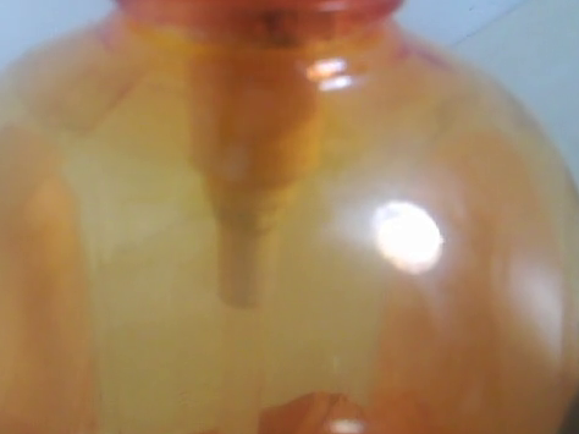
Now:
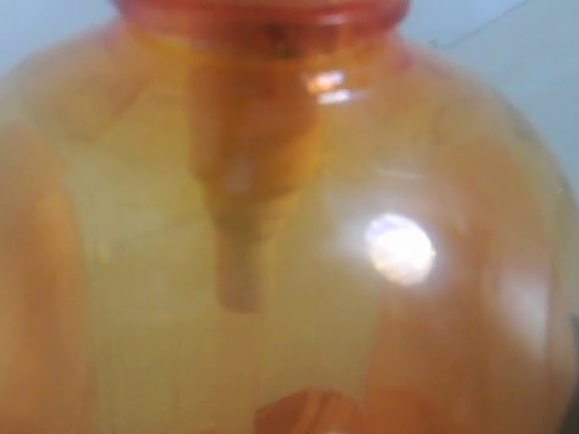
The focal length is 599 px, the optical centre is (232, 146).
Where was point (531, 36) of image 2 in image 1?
[503, 48]
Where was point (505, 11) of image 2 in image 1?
[477, 24]
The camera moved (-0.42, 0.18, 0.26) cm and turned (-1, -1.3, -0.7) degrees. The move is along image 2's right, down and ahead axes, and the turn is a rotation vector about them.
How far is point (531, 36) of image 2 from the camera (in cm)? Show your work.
Same point in image 1: (503, 48)
Lens distortion: small
Corrected for the turn = (503, 48) rotated by (1, 1.3, 0.7) degrees = (522, 40)
Parallax in x = 522 − 531 = -9 px, too small to triangulate
Depth by eye ≈ 36.5 cm
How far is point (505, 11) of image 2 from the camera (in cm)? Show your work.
Same point in image 1: (477, 24)
Lens distortion: small
Corrected for the turn = (477, 24) rotated by (1, 1.3, 0.7) degrees = (496, 15)
Parallax in x = 496 − 505 = -9 px, too small to triangulate
Depth by eye ≈ 39.0 cm
